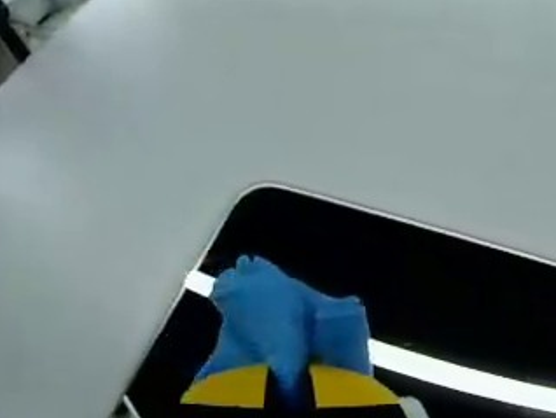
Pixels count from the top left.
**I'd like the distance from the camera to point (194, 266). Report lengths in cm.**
17 centimetres

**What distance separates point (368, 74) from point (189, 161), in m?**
0.12 metres

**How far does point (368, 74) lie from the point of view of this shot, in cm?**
22 centimetres

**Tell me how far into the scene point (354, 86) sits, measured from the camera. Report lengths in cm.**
21 centimetres

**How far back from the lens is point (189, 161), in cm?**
21 centimetres

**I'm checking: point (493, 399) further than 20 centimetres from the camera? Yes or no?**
No

